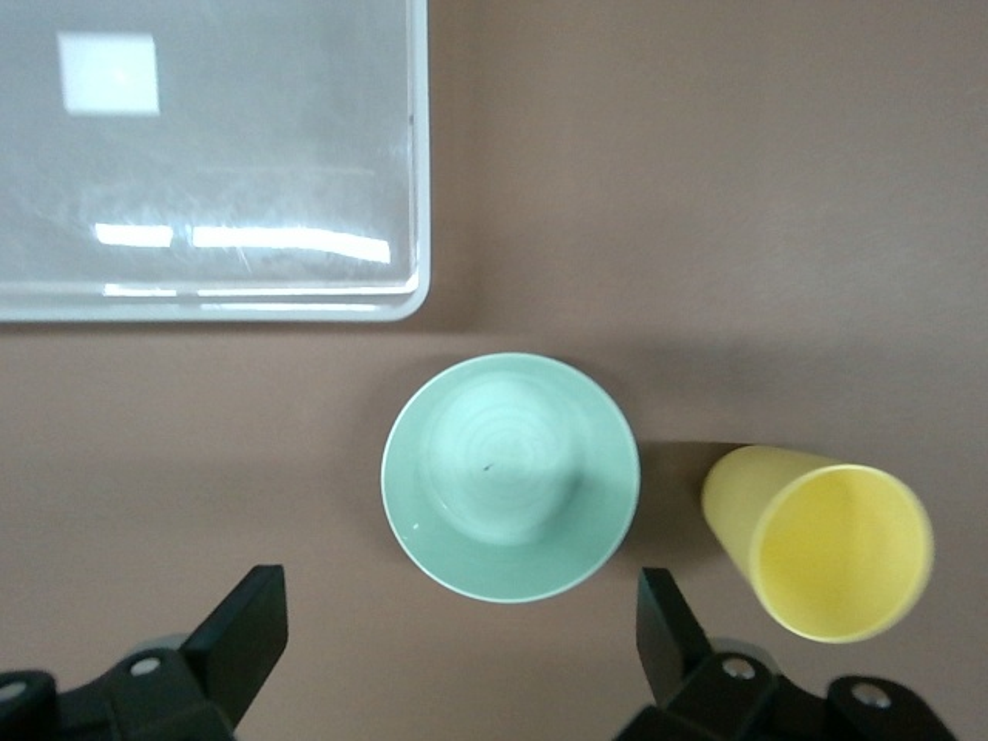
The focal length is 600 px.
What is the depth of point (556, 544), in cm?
31.0
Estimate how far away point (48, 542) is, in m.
0.316
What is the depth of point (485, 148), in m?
0.302
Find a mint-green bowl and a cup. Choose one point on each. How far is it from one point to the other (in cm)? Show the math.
Mint-green bowl: pixel (513, 474), depth ≈ 32.2 cm
Cup: pixel (828, 539), depth ≈ 30.4 cm
Offset across the image ≈ 16.4 cm
Depth offset = 32.2 - 30.4 = 1.8 cm
Straight-line distance = √(offset across the image² + depth offset²) = √(16.4² + 1.8²) = 16.5 cm
